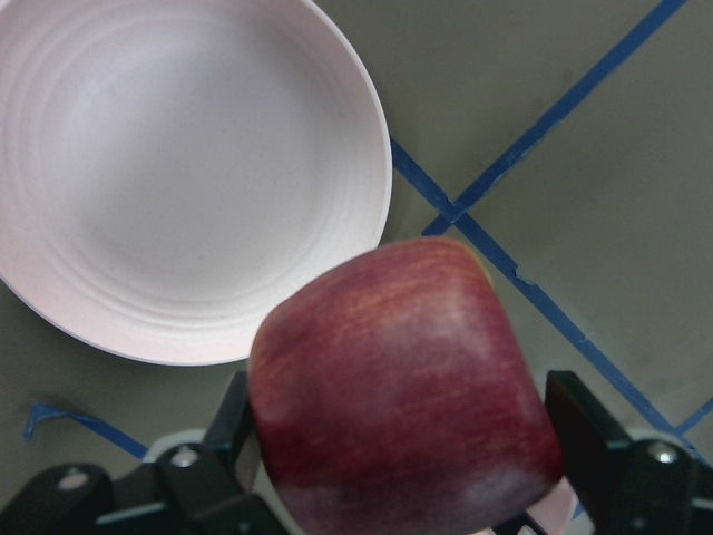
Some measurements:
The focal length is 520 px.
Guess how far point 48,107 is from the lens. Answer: 243 mm
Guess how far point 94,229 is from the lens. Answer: 265 mm
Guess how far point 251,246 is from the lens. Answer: 280 mm
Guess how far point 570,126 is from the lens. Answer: 281 mm
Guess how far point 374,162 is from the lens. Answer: 252 mm
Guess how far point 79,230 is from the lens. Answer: 264 mm
